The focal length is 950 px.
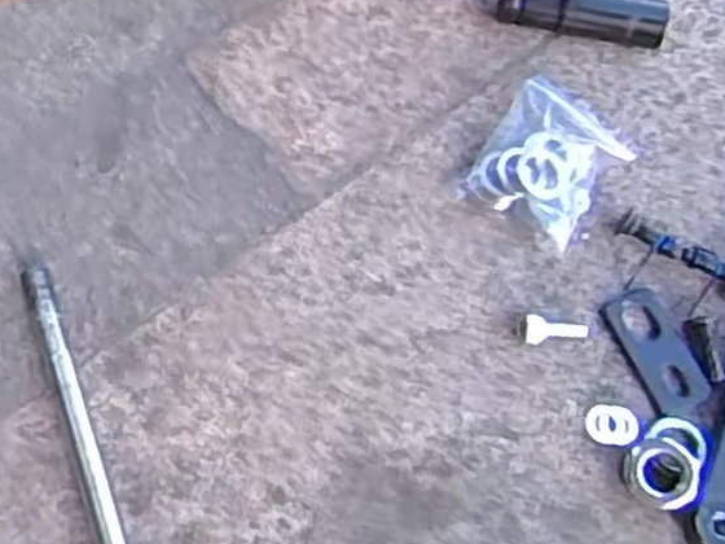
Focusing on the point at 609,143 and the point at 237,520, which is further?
the point at 609,143

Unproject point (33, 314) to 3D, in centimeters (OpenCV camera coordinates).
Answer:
(-13.9, 1.8, 39.4)

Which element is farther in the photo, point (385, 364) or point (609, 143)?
point (609, 143)

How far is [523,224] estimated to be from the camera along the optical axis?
42.2 cm

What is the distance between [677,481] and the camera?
0.384m

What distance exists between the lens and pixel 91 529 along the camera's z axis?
1.194 ft

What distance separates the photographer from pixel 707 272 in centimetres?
43.9

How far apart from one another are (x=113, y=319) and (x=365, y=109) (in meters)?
0.150

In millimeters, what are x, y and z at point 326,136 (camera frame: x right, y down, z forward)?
(-17, -63, 439)

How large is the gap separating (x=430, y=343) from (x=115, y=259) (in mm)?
141

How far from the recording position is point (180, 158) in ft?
1.406

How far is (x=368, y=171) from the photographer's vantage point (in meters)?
0.435

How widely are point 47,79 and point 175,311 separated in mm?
132

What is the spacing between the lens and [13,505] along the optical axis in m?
0.367

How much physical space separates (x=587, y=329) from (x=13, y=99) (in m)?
0.277

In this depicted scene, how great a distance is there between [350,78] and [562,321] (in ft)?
0.490

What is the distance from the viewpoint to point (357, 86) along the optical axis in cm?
44.8

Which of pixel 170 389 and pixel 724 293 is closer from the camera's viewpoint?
pixel 170 389

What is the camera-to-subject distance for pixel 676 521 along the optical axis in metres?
0.391

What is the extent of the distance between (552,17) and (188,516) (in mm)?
277

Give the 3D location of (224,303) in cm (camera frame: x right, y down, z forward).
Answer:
(-5.9, 1.3, 40.6)
